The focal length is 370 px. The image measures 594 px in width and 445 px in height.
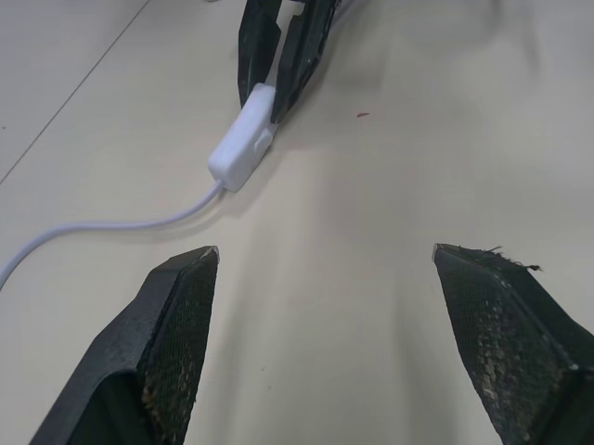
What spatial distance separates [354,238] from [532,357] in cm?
10.9

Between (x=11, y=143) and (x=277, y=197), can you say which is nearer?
(x=277, y=197)

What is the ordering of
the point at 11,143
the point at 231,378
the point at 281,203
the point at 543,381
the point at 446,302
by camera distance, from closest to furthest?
the point at 543,381 → the point at 446,302 → the point at 231,378 → the point at 281,203 → the point at 11,143

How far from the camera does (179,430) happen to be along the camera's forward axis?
0.230 feet

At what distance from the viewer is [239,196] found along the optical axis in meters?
0.197

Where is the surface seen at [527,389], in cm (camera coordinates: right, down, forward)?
(4.1, 2.9, 6.4)

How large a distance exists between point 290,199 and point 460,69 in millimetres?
125

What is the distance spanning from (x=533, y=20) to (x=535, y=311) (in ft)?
0.739

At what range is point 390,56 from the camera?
8.77 inches

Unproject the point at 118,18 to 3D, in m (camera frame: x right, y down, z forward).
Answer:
(-0.168, -0.194, 0.340)

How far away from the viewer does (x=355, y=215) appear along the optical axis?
0.176m

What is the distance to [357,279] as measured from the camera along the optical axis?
0.524 ft

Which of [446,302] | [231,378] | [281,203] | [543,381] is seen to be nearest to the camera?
[543,381]

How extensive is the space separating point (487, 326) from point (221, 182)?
148mm

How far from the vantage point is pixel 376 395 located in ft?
0.441

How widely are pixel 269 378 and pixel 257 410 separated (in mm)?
12

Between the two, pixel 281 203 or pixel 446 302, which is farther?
pixel 281 203

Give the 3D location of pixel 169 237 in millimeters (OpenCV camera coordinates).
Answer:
(-67, 7, 193)

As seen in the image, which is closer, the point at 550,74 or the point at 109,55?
the point at 550,74

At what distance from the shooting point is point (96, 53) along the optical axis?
315mm

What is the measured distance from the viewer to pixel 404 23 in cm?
23.4

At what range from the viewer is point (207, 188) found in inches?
8.08
